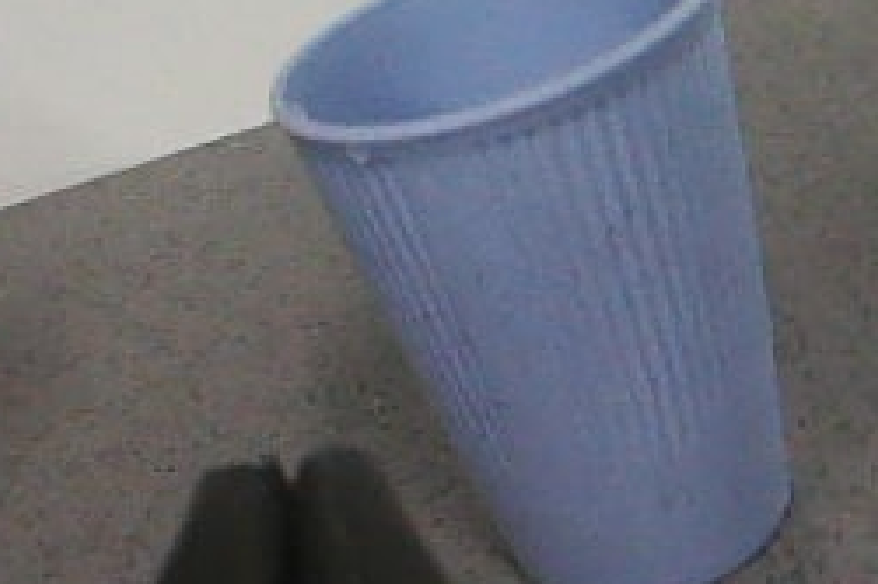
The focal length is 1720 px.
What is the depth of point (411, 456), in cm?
39.4
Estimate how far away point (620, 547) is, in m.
0.310
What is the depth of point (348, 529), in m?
0.095
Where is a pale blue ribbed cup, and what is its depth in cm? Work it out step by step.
Location: (554, 264)
Edges: (412, 363), (750, 179)
Span in pixels = √((750 - 412)² + (363 - 179)²) = 385 px
Actual span ≈ 6.7 cm
Depth = focal length × actual span / span in pixels = 1720 × 6.7 / 385 = 29.9 cm
